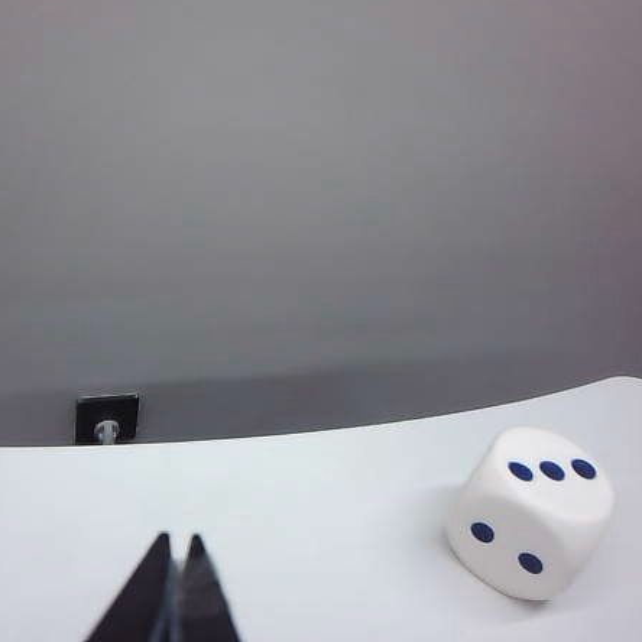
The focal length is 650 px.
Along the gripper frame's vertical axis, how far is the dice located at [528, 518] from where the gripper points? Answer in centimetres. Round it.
Shift 23 cm down.
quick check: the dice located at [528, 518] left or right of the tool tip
I'm going with right.
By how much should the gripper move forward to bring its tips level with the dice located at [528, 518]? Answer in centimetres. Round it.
Roughly 22 cm.
